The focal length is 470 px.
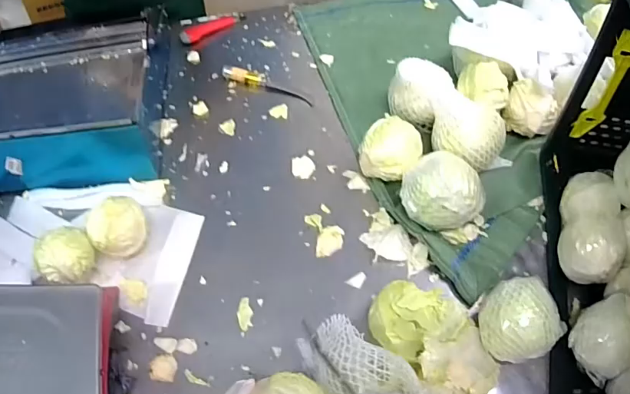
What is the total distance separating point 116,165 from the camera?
77.7 centimetres

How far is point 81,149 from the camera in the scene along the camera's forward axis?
2.466ft

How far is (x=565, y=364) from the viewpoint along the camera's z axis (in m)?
0.620

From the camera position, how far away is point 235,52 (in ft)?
3.225

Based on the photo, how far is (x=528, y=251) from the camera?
2.398ft

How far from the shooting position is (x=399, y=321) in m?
0.665

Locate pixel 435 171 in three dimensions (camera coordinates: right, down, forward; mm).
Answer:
(177, -35, 681)

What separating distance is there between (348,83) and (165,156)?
39.3 centimetres

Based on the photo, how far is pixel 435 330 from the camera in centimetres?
66.0

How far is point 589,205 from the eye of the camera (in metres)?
0.690

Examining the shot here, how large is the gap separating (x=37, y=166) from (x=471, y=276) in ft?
2.489

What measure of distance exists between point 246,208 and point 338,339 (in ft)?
0.964

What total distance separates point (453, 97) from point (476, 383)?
46.3 cm

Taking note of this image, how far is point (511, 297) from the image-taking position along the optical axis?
1.931ft

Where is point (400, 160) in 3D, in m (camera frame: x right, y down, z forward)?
(0.136, -0.056, 0.749)

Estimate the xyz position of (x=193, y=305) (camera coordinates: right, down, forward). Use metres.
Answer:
(-0.178, 0.167, 0.681)

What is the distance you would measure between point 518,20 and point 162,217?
0.827 metres
